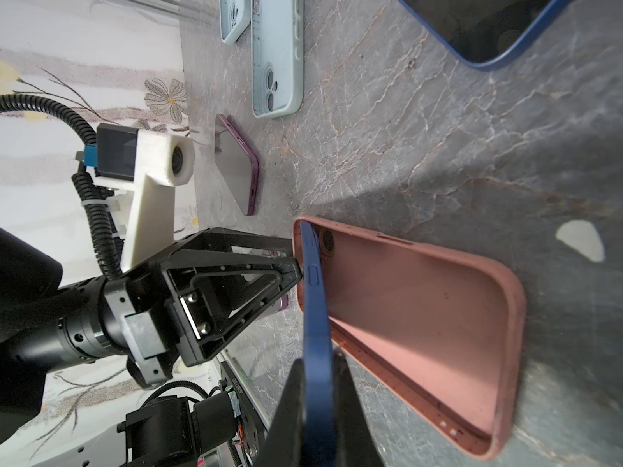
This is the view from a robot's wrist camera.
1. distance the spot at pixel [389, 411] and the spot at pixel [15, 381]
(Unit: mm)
248 mm
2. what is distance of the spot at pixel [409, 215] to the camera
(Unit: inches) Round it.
5 in
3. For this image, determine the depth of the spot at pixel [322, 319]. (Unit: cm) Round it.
9 cm
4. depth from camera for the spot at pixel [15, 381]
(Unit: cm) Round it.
19 cm
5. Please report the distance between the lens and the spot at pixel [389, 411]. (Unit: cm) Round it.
15 cm
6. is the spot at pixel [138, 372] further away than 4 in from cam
yes
